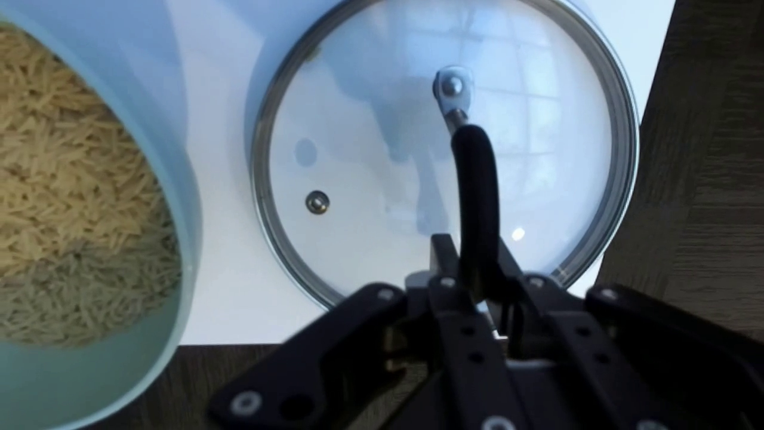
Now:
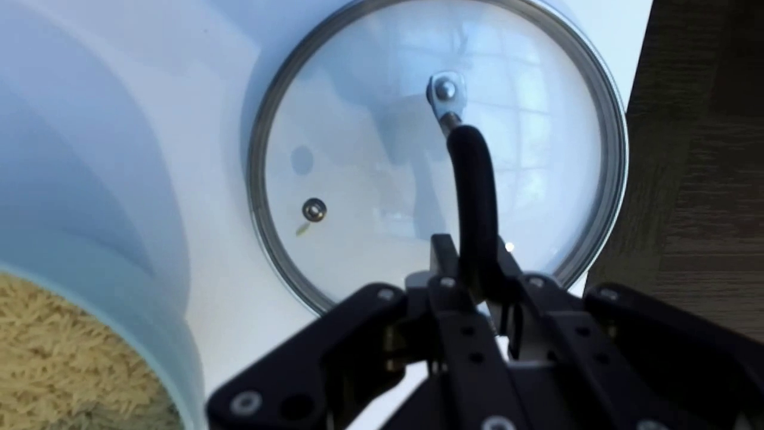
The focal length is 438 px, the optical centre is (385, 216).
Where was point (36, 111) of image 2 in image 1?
out of view
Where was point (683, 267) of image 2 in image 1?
[713, 220]
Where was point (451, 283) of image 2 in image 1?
on the gripper
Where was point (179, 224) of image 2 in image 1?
[173, 44]
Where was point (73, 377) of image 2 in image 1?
[57, 204]
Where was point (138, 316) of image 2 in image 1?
[116, 82]
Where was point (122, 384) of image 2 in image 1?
[109, 210]
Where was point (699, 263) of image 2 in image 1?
[730, 215]
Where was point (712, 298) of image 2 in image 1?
[742, 254]
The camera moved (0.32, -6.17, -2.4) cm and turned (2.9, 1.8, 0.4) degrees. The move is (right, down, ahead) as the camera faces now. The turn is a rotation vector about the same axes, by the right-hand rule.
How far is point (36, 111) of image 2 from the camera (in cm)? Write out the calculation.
Match in image 1: out of view, so can't triangulate
Depth ~ 17.5 cm
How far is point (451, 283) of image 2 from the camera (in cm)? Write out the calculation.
Match in image 1: it moves with the camera, so can't triangulate
Depth ~ 12.7 cm
